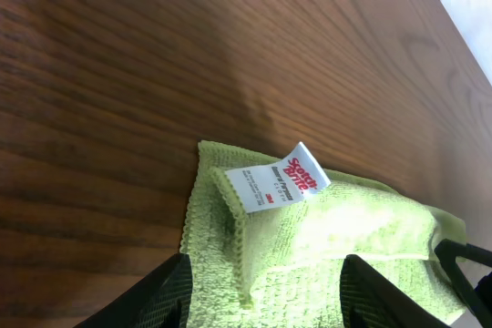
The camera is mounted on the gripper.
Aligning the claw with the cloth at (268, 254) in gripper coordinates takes 0.003 m right and 0.023 m down.
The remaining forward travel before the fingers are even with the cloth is 0.031 m.
